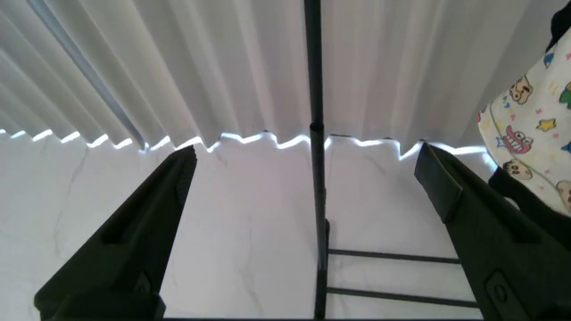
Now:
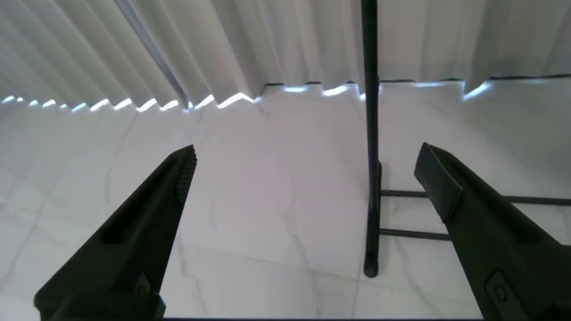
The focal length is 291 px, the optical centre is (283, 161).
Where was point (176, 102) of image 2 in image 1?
[130, 141]
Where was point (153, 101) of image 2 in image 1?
[105, 137]
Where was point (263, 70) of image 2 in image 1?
[219, 119]
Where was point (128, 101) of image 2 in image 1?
[77, 135]
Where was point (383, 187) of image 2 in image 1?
[330, 245]
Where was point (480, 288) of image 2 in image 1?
on the gripper
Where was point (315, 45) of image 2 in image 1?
[272, 102]
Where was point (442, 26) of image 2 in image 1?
[383, 98]
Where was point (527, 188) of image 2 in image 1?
[443, 249]
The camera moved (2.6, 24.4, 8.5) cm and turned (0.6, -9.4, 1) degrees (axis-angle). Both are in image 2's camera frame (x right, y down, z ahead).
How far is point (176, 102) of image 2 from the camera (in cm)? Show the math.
Match in image 1: (130, 141)
Lens distortion: small
With the camera's turn undone = (130, 141) rotated by (-0.6, 9.4, -1) degrees = (186, 147)
Shift in y = 147 - 102 = 45 px
Pixels from centre = 147 - 161 = -14 px
Depth = (focal length · move down - pixels from centre · move ahead) / shift = (291 · 24.4 - (-14) · 8.5) / 45 = (7100.4 - (-119)) / 45 = 7219.4 / 45 = 160.4 cm
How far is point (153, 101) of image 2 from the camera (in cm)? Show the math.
Match in image 1: (105, 137)
Lens distortion: small
With the camera's turn undone = (105, 137) rotated by (-0.6, 9.4, -1) degrees = (165, 144)
Shift in y = 144 - 101 = 43 px
Pixels from centre = 144 - 161 = -17 px
Depth = (focal length · move down - pixels from centre · move ahead) / shift = (291 · 24.4 - (-17) · 8.5) / 43 = (7100.4 - (-144.5)) / 43 = 7244.9 / 43 = 168.5 cm
